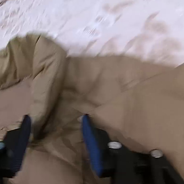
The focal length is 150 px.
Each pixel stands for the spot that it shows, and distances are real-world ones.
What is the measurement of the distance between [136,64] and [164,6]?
0.534 feet

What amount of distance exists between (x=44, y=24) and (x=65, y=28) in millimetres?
85

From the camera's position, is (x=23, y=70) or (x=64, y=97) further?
(x=23, y=70)

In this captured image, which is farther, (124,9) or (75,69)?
(124,9)

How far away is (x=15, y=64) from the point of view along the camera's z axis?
0.202 metres

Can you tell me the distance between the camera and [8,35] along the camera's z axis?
380 mm

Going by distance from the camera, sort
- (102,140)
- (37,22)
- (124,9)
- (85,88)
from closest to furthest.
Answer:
(102,140)
(85,88)
(124,9)
(37,22)

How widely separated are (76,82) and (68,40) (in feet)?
0.414

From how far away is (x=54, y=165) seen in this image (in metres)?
0.120

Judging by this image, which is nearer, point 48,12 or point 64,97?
point 64,97

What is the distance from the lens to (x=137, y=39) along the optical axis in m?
0.196

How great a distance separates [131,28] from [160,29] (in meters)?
0.049

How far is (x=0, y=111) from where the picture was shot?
0.193 m

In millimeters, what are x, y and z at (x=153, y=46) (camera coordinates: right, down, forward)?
(88, -58, 181)

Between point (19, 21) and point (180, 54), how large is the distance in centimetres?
48.1

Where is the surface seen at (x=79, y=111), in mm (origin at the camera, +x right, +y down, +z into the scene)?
(-12, 19, 141)

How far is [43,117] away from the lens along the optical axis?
0.411 feet

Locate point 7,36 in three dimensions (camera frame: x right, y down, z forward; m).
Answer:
(-0.261, -0.176, 0.379)

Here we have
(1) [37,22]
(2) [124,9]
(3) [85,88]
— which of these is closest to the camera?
(3) [85,88]

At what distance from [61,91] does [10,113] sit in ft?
0.304

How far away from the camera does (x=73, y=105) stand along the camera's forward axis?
0.484 ft

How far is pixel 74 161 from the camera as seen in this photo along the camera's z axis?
0.398ft

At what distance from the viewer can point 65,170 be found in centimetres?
11.7
